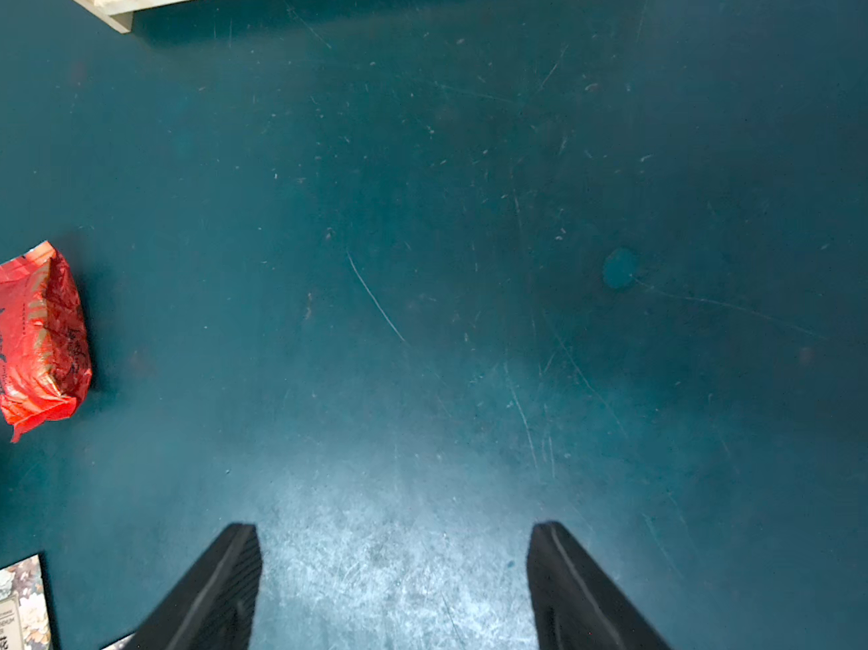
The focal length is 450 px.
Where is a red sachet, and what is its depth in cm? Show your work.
Pixel: (38, 349)
Opposite edges: (23, 255), (49, 420)
Span in the image = √((49 − 23)² + (420 − 255)²) = 167 px
Actual span ≈ 9.2 cm
Distance = focal length × actual span ÷ span in the image = 450 × 9.2 ÷ 167 = 24.8 cm
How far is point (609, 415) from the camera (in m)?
0.176
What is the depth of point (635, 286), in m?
0.178
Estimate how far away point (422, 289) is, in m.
0.206
